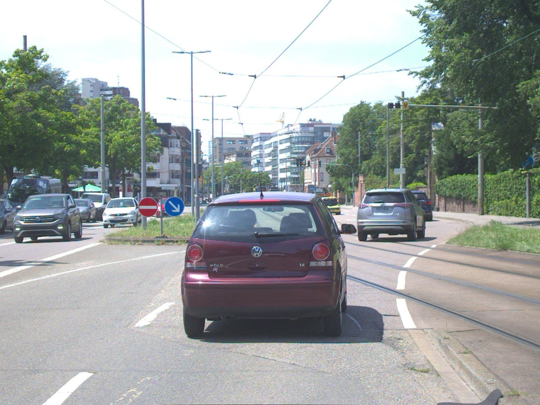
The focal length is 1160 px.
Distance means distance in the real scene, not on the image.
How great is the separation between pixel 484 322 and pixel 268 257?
11.1ft

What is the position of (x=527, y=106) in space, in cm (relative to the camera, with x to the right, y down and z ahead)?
(1132, -418, 5097)

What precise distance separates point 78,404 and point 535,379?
3.42m

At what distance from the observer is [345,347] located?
11.1 metres

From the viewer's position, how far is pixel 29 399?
333 inches

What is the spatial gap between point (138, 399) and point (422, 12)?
45459mm

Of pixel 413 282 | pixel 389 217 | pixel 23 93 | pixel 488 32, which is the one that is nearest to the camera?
pixel 413 282

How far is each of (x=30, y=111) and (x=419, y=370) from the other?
45208 millimetres

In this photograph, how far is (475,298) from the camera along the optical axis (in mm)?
15872

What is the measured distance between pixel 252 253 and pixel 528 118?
41.5 metres

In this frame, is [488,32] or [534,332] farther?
[488,32]

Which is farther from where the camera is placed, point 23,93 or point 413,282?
point 23,93

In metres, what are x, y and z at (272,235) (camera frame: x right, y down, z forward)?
(0.03, 0.32, 11.24)

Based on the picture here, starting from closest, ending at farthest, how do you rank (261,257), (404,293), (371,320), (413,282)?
(261,257)
(371,320)
(404,293)
(413,282)

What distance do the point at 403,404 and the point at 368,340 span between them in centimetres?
337

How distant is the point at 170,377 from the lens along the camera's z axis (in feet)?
31.0

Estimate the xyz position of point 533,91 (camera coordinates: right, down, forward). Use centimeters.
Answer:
(1047, -439, 4606)

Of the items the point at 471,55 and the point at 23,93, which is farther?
the point at 23,93

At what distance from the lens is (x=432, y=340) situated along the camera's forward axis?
1154cm

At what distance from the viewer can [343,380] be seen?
9314 millimetres

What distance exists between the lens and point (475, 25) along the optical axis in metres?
48.2

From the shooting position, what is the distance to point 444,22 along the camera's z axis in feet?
167

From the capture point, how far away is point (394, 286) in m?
18.1
